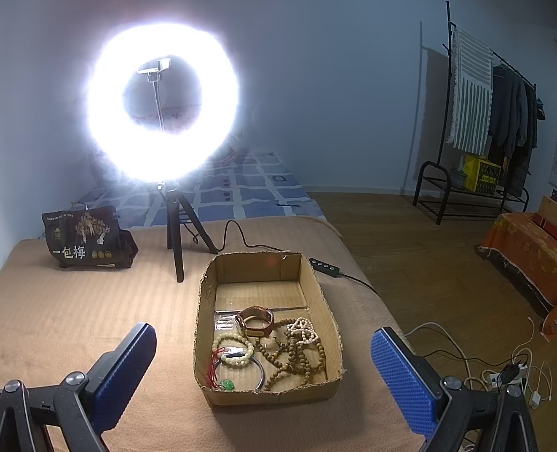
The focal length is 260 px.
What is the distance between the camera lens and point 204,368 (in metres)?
0.280

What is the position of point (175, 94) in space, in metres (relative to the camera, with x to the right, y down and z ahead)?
(-0.582, -0.784, 1.282)

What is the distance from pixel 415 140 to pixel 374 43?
33.81 inches

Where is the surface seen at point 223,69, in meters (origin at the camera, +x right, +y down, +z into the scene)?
(-0.083, -0.253, 0.353)

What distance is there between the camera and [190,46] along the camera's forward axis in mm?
324

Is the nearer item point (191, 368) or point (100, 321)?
point (191, 368)

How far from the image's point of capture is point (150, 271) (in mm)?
499

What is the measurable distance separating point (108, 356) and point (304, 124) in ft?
5.998

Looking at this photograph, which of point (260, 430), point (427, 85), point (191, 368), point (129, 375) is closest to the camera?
point (129, 375)

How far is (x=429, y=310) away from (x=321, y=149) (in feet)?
4.367

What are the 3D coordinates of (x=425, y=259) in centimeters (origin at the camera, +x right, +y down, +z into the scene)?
(78.0, 16.1, 120.1)

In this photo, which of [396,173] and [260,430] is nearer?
[260,430]

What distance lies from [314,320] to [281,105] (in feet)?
5.161

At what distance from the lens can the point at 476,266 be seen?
115.5 centimetres

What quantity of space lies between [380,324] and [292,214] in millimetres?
461

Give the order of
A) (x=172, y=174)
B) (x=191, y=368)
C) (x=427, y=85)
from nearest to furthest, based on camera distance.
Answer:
(x=191, y=368) → (x=172, y=174) → (x=427, y=85)

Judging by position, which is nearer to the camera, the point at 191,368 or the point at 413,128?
the point at 191,368

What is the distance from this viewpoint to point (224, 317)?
39.5 cm

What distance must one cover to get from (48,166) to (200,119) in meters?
0.812

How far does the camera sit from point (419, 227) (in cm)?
153.1

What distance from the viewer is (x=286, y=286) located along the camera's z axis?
0.468 meters

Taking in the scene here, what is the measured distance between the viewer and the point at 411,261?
3.900 feet

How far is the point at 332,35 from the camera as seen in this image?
1.419 metres
